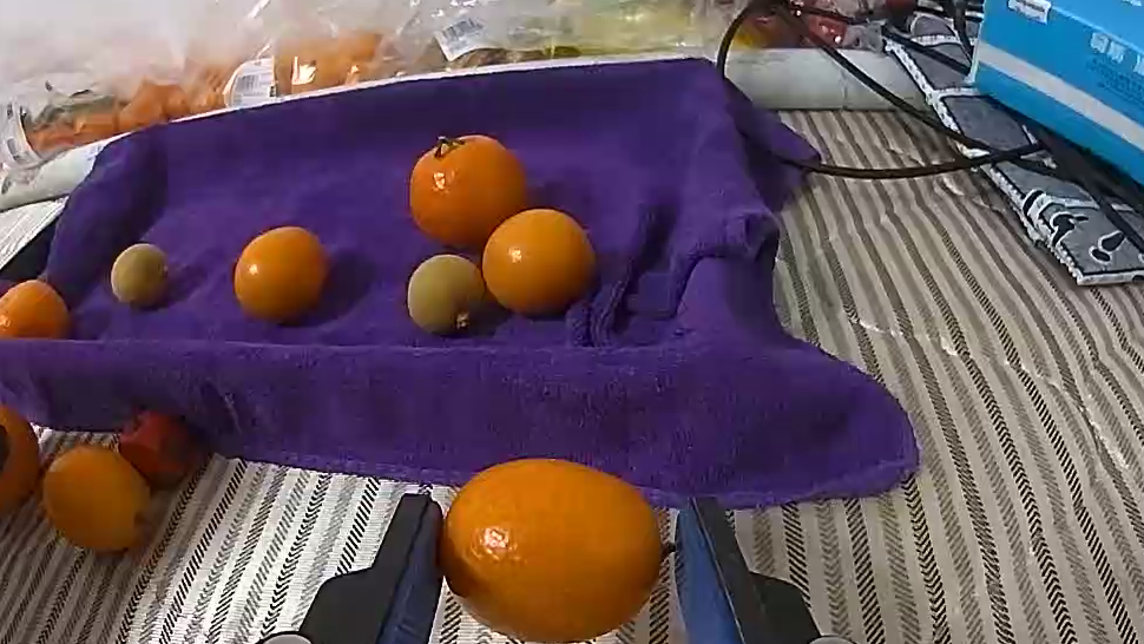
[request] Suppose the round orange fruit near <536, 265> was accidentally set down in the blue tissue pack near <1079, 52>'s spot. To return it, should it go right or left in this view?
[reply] Left.
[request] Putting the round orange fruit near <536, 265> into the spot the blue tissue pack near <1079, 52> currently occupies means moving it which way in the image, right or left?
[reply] Right.
